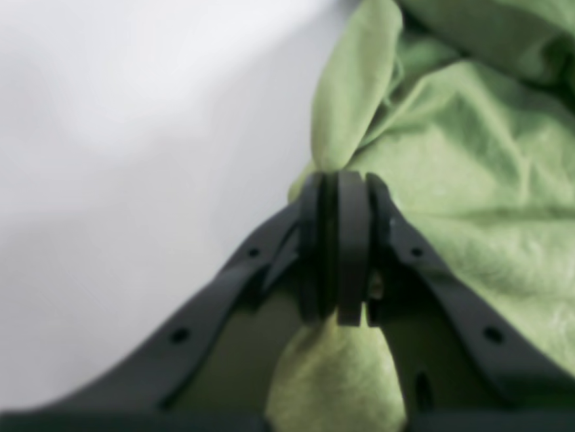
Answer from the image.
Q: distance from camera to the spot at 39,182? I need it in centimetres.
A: Approx. 21.1 cm
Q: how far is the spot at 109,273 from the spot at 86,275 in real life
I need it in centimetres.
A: Approx. 1.2 cm
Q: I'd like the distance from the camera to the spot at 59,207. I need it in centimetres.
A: Approx. 20.8 cm
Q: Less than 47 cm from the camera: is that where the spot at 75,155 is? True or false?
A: True
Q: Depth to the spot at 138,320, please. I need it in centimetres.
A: Approx. 19.6 cm
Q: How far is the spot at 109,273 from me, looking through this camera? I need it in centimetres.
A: Approx. 20.0 cm
